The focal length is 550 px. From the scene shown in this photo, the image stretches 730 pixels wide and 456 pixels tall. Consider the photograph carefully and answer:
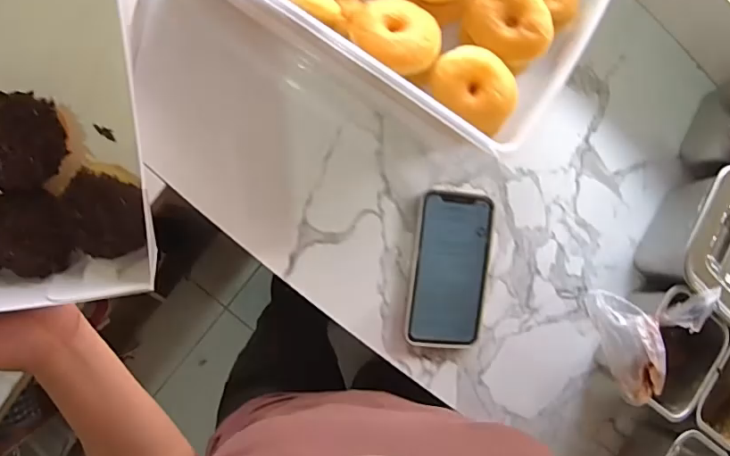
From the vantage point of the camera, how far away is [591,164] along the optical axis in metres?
0.565

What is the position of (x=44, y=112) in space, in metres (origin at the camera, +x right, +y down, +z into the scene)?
(-0.154, -0.052, 0.228)

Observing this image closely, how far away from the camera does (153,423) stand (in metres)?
0.335

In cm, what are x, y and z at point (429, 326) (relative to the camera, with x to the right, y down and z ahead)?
(6.2, 9.5, 52.5)

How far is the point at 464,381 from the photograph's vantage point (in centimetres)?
54.4

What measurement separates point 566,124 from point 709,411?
0.415m

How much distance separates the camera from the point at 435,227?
525 mm

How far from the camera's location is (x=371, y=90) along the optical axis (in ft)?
1.736

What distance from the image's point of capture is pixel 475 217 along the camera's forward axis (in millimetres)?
528

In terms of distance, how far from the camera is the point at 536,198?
1.819 feet

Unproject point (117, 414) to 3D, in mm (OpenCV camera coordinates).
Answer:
(-152, 120, 307)

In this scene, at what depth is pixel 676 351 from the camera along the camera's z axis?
22.44 inches

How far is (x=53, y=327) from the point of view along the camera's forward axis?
0.864 ft
